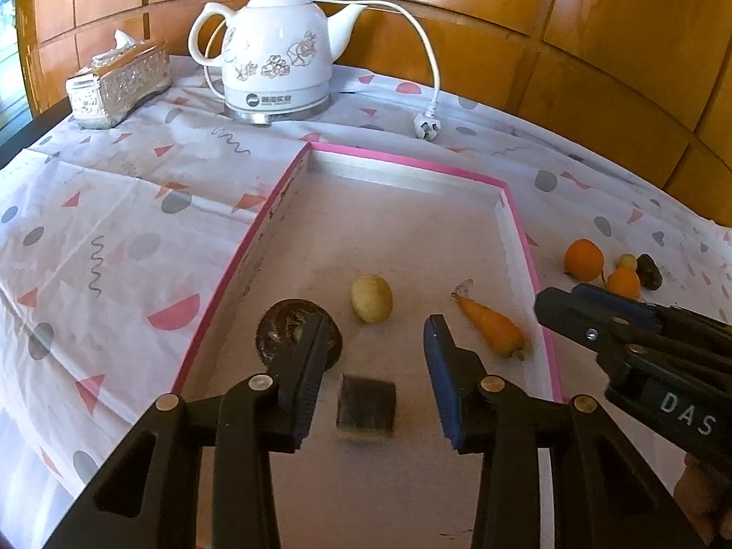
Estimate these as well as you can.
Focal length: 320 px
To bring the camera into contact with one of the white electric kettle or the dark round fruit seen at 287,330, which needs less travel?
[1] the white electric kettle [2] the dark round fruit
[2] the dark round fruit
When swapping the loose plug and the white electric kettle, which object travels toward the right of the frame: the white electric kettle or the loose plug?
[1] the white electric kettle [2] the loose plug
[1] the white electric kettle
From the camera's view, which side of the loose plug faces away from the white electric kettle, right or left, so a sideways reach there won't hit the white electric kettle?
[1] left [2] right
[2] right
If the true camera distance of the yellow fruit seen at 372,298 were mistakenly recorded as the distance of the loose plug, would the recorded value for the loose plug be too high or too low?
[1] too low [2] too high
[1] too low
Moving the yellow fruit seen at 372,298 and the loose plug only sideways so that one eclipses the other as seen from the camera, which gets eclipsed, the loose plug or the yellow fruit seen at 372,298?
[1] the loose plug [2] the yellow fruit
[1] the loose plug
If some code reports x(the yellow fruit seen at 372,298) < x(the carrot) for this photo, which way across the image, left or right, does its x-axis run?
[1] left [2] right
[2] right
